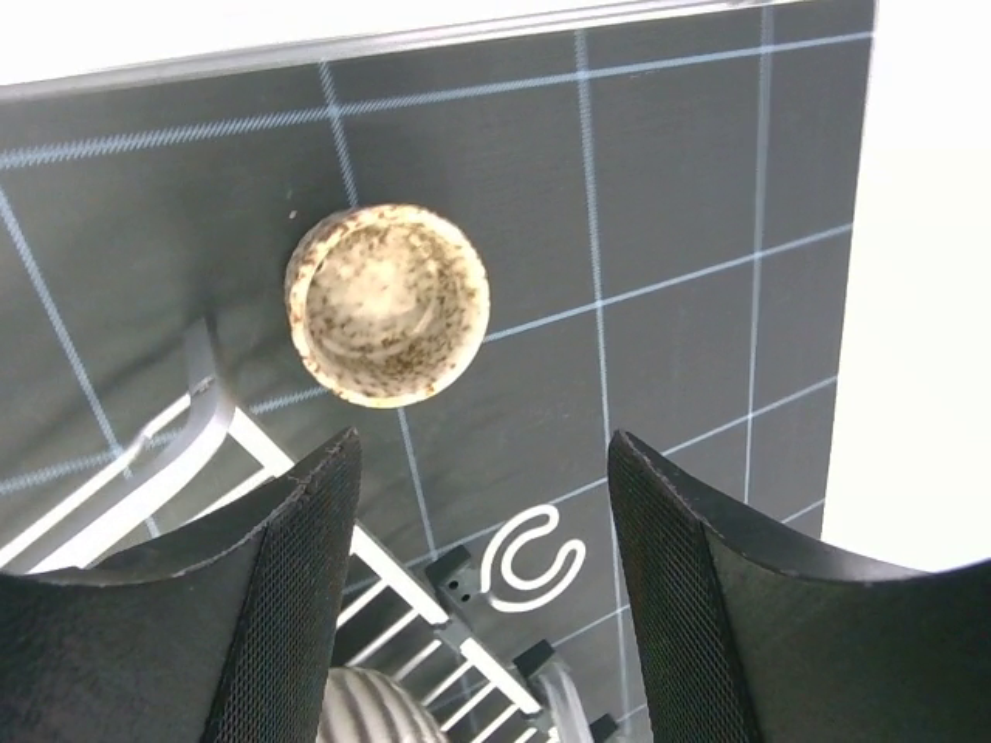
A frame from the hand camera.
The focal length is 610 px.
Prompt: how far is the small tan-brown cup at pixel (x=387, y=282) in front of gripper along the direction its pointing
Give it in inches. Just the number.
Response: 4.1

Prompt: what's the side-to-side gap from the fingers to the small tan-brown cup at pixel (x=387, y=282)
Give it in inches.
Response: left 1.6

